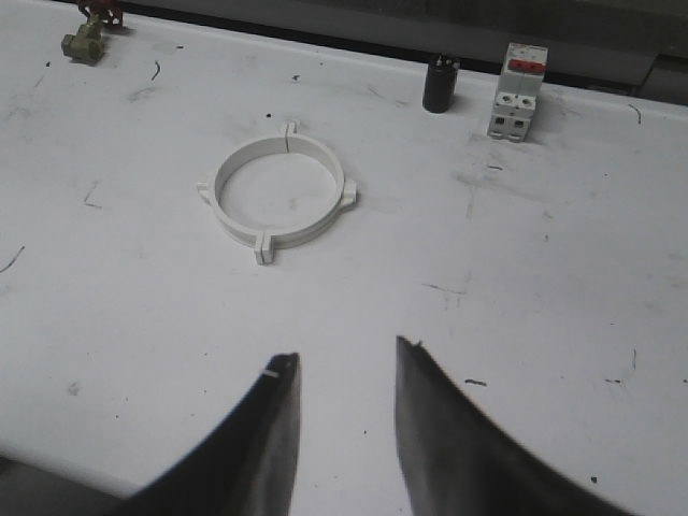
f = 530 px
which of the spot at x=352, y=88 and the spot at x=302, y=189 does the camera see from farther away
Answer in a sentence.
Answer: Measured from the camera, the farther of the spot at x=352, y=88 and the spot at x=302, y=189 is the spot at x=352, y=88.
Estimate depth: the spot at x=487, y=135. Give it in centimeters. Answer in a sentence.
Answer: The distance between the lens and the spot at x=487, y=135 is 52.7 cm.
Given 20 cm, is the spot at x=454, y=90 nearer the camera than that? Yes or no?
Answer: no
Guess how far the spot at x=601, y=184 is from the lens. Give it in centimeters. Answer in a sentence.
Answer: From the lens, the spot at x=601, y=184 is about 48.9 cm away.
